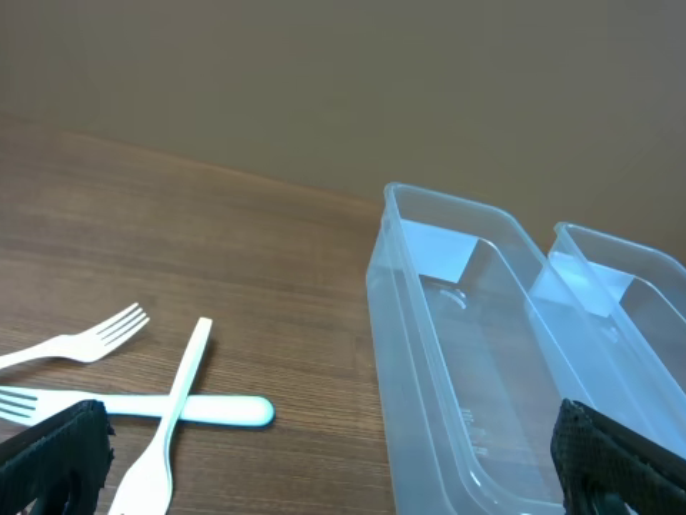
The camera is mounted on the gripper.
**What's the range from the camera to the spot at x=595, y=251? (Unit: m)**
0.480 m.

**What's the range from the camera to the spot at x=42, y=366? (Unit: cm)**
28.1 cm.

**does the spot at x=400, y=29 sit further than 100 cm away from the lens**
No.

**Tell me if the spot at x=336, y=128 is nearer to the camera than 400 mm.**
No.

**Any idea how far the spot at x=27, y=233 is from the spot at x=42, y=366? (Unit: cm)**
15.4 cm.

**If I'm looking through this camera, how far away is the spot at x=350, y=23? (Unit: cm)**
50.8 cm.

